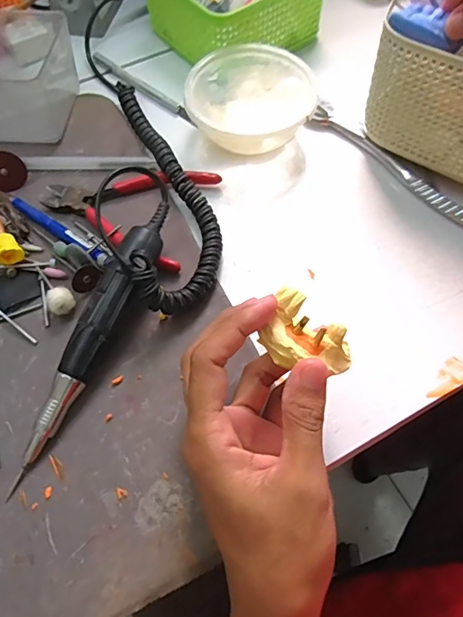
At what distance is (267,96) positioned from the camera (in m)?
0.343

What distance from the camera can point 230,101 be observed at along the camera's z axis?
0.346 metres

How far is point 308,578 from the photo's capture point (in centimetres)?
18.6

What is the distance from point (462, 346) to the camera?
0.967 ft

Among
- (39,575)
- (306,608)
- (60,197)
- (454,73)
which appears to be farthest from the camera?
(60,197)

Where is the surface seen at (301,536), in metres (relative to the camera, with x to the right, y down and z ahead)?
(0.030, 0.096, 0.188)

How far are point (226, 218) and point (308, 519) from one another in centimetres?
22.7

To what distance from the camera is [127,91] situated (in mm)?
391

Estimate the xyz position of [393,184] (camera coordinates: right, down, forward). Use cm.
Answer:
(12.8, -9.8, 35.4)

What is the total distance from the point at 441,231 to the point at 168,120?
24.5 centimetres

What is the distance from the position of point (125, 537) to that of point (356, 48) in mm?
437

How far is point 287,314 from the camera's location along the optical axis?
22.0 centimetres

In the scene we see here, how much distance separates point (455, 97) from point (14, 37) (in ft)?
1.253

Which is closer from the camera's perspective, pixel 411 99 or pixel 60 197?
pixel 411 99

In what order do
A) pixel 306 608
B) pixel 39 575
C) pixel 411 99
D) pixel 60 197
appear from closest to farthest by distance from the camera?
pixel 306 608, pixel 39 575, pixel 411 99, pixel 60 197

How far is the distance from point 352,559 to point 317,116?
0.789 metres

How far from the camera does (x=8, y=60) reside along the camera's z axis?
43.8 centimetres

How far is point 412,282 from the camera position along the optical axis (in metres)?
0.322

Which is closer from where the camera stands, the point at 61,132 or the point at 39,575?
the point at 39,575

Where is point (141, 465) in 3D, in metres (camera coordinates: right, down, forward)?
(-0.053, 0.092, 0.261)

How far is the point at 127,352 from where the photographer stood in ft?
0.957

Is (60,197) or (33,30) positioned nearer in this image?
(60,197)

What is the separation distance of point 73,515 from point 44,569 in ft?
0.092
